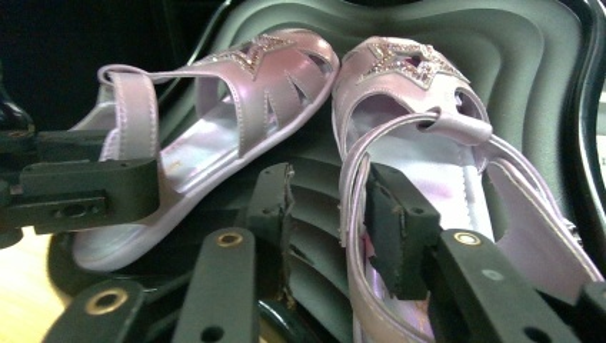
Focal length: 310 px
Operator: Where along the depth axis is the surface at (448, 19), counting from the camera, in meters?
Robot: Approx. 0.219 meters
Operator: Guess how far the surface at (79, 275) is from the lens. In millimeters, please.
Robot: Approx. 151 millimeters
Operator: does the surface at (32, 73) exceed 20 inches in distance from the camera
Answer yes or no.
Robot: Yes
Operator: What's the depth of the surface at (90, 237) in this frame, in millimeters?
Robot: Approx. 158 millimeters
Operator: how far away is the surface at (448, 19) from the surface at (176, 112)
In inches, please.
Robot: Approx. 8.1 inches
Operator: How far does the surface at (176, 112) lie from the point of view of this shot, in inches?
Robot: Approx. 8.8 inches
